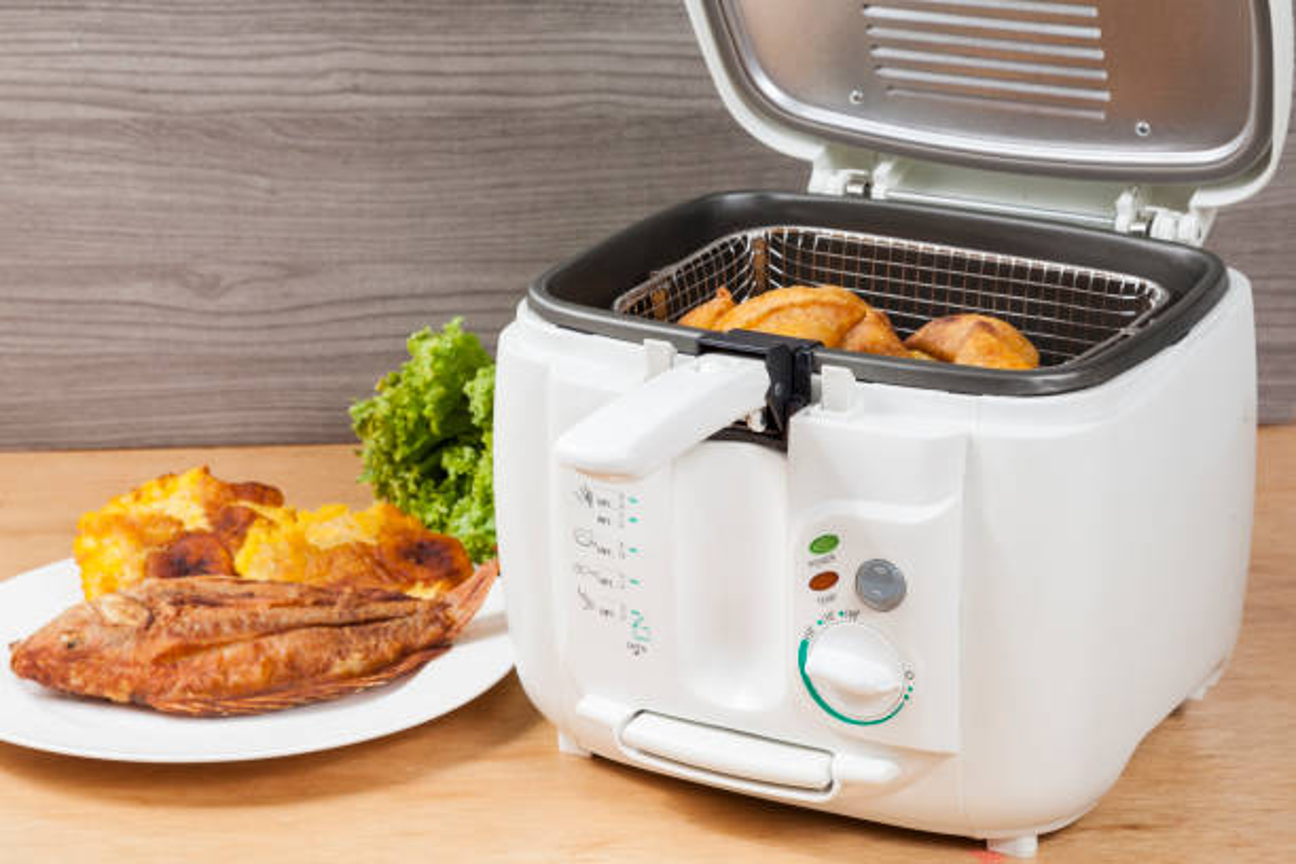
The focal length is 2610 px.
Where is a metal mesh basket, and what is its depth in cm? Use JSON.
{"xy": [909, 286], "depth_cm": 120.3}
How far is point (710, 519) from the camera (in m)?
1.033
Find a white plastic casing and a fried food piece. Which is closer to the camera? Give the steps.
White plastic casing: pixel (909, 483), depth ≈ 98.7 cm
Fried food piece: pixel (240, 642), depth ≈ 114.4 cm
Compare the depths: 98.7 < 114.4
Closer: white plastic casing
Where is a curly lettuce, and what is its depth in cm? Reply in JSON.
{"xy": [435, 437], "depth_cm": 134.9}
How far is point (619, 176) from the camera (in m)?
1.449
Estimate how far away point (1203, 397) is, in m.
1.053
